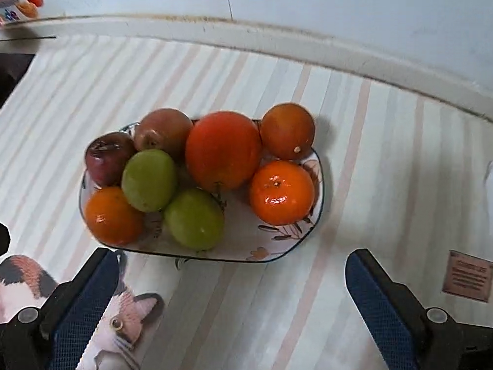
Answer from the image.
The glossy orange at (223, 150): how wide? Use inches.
2.8 in
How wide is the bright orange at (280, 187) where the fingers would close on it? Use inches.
2.3 in
